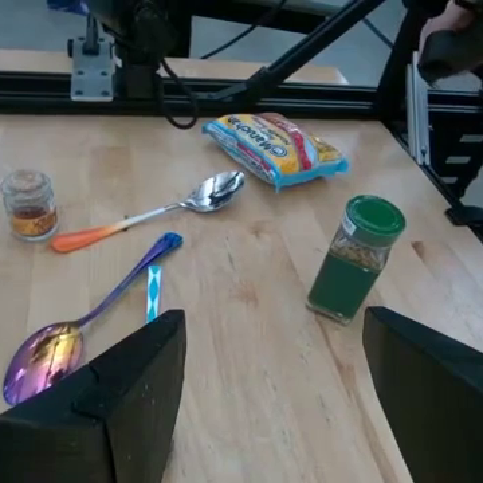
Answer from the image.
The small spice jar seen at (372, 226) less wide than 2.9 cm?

no

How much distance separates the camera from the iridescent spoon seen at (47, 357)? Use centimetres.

30.2 cm or so.

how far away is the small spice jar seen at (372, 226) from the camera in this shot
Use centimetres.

About 30.8 cm from the camera.

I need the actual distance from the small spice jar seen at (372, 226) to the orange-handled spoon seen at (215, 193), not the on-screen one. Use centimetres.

Somewhere around 18.4 cm.

